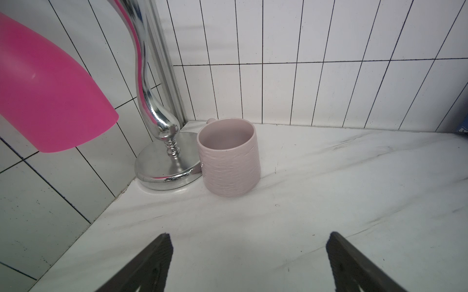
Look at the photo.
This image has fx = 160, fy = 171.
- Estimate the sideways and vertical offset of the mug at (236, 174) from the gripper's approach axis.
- It's 0.8 cm left and 5.1 cm down in the gripper's frame.
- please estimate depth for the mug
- It's 23.3 cm away.
